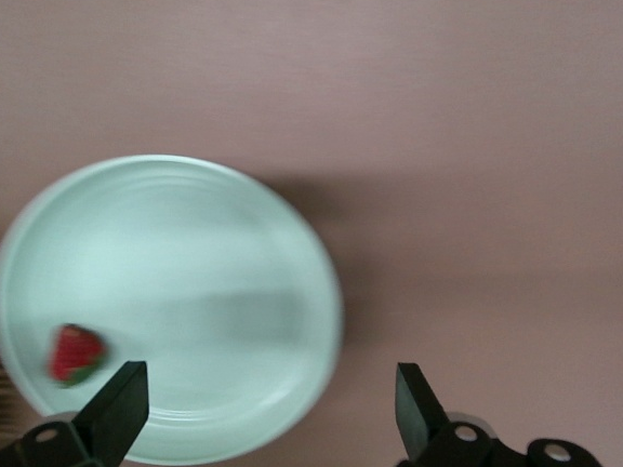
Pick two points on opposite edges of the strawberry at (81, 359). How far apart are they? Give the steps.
True size ~ 2.9 cm
Edges: (53, 349), (99, 365)
Apparent size = sqrt((99 - 53)**2 + (365 - 349)**2) = 49 px
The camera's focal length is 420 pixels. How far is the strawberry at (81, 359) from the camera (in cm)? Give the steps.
Distance = focal length * true size / apparent size = 420 * 2.9 / 49 = 24.9 cm
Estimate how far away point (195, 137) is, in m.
0.25
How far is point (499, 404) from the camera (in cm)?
29.2
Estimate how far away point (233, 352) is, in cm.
27.3
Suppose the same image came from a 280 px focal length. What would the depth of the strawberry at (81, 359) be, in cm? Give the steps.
Distance = focal length * true size / apparent size = 280 * 2.9 / 49 = 16.6 cm
